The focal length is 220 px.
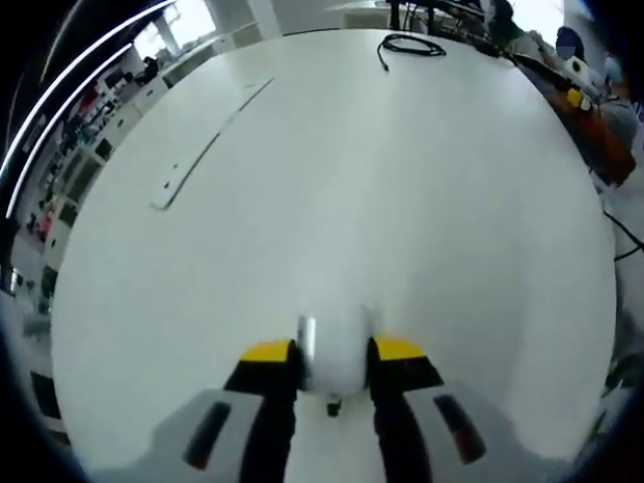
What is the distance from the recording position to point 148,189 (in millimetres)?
255

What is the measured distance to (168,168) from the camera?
26.0 centimetres

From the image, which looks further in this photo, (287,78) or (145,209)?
(287,78)

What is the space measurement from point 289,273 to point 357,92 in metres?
0.249

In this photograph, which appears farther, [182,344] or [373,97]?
[373,97]

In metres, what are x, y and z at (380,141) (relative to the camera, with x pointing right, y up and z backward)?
(0.058, 0.099, -0.195)

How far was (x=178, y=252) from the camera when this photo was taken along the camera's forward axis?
0.617ft

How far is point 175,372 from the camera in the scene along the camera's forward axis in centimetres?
13.8

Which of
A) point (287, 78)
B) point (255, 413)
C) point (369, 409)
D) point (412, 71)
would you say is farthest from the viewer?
point (287, 78)

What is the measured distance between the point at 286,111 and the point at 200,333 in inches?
10.69

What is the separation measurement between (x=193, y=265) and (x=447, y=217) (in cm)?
22.3

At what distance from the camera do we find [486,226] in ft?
0.461

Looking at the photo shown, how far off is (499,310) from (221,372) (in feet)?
0.699

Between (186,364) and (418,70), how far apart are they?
0.503 m

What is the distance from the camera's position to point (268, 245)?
6.71 inches

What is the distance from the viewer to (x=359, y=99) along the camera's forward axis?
0.771ft

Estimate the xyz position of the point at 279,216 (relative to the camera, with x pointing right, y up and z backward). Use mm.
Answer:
(-35, 21, -180)

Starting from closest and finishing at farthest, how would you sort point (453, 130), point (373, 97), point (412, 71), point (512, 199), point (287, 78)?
1. point (512, 199)
2. point (453, 130)
3. point (373, 97)
4. point (412, 71)
5. point (287, 78)

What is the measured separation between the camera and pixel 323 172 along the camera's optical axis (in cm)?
19.0

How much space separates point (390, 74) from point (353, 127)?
168 mm

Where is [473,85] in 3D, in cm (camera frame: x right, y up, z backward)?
(25.2, 26.1, -22.8)

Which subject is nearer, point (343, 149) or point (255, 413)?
point (255, 413)

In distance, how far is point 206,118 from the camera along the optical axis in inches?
11.86
